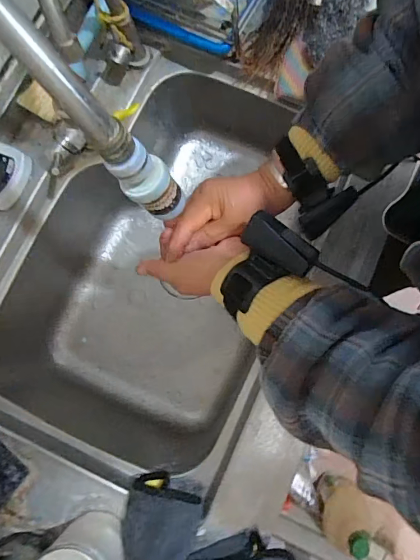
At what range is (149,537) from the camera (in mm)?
499

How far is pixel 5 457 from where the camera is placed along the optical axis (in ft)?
1.846

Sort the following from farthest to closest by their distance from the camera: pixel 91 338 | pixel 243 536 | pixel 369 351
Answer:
pixel 91 338 > pixel 243 536 > pixel 369 351

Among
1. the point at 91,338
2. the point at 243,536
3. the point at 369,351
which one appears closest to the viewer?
the point at 369,351

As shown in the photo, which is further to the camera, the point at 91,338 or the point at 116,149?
the point at 91,338

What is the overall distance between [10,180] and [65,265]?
0.760 ft

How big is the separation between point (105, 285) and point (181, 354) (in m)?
0.194

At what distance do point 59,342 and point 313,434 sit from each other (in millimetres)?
554

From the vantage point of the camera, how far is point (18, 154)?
0.564m

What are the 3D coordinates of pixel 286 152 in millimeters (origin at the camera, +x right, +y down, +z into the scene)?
(81, -134, 396)

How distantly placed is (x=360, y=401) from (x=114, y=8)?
55.1 cm

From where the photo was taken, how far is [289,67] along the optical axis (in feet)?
1.813

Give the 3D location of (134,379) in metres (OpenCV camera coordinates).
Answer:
(-0.126, 0.170, 0.765)

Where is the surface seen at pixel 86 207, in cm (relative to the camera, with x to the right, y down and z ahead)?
(-21.8, -14.0, 75.8)

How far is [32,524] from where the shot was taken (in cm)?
55.6

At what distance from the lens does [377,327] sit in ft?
0.999

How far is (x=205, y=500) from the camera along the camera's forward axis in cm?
54.1

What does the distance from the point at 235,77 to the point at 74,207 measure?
0.368 metres

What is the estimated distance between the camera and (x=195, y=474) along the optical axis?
55.8 cm

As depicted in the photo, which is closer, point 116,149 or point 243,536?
point 116,149

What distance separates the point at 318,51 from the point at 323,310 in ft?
1.397

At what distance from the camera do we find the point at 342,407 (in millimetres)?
287
